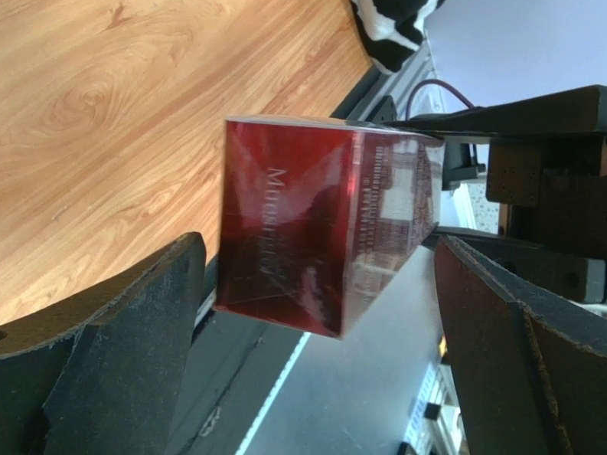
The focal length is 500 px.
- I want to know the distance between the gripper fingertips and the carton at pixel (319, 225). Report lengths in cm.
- 2.8 centimetres
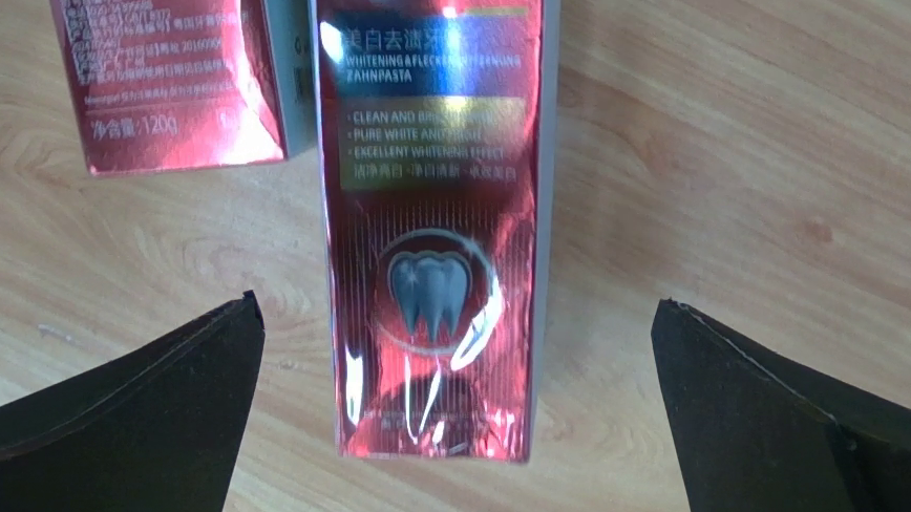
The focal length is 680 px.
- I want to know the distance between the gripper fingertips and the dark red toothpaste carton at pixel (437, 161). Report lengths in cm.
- 4.2 centimetres
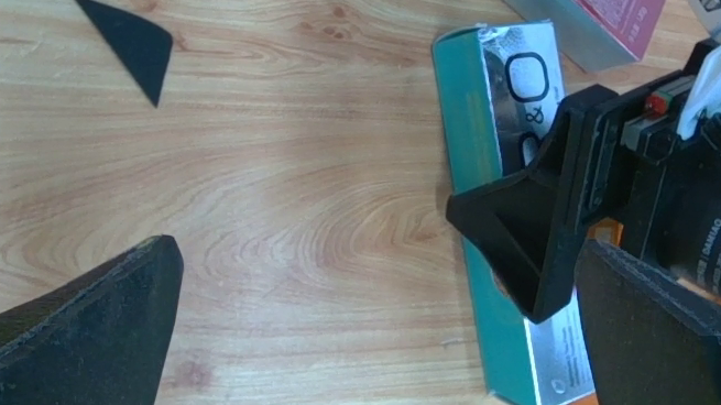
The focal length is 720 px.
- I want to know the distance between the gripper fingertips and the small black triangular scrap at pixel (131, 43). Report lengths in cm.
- 19.4 centimetres
